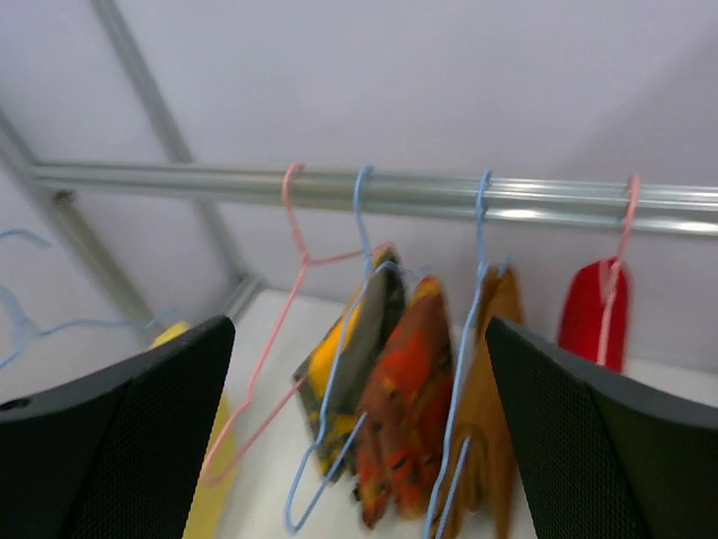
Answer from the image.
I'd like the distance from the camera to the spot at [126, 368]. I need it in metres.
Roughly 0.097 metres

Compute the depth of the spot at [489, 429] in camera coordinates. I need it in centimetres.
Roughly 40.5 centimetres

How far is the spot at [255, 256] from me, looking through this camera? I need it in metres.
Roughly 1.044 metres

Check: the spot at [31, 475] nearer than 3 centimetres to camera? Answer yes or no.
No

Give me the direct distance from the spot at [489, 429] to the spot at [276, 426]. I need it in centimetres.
Roughly 49.8 centimetres

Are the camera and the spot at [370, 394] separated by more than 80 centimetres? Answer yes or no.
No

